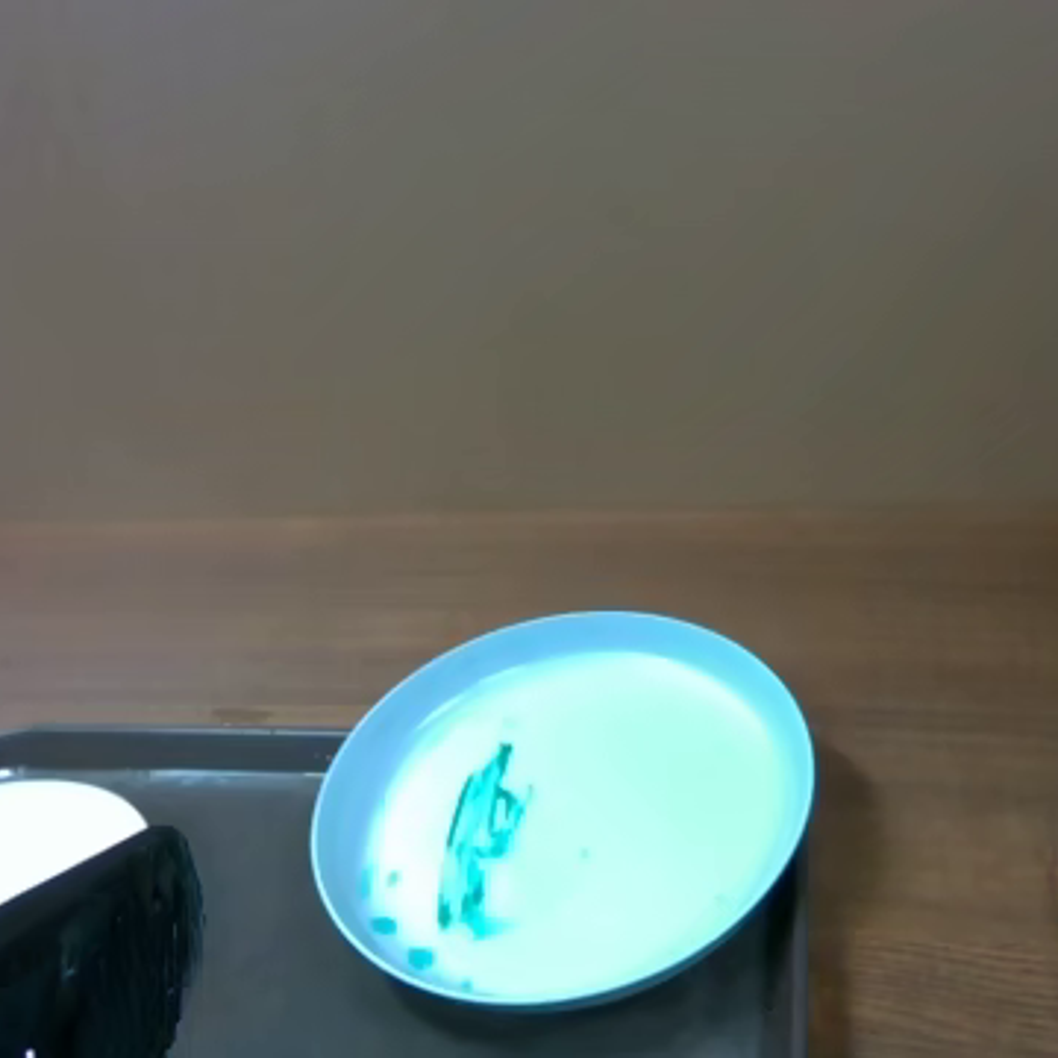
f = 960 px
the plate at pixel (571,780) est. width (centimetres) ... 17.6
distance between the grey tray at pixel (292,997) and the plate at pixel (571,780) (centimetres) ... 11.8
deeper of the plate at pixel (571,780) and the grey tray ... plate
